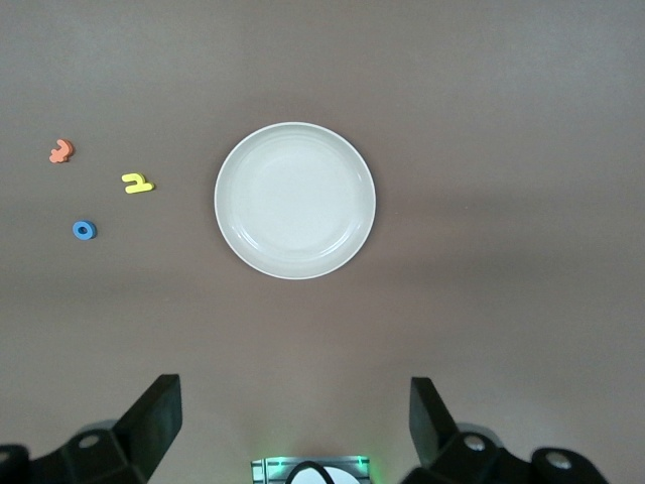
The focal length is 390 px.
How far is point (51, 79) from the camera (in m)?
0.45
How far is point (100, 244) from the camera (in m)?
0.52
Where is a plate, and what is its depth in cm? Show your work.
Position in the image: (296, 197)
Endpoints: (215, 200), (375, 200)
Span in the image = 375 − 215 = 160 px
Actual span ≈ 19.8 cm
Depth = focal length × actual span / span in the image = 390 × 19.8 / 160 = 48.3 cm
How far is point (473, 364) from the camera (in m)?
0.59
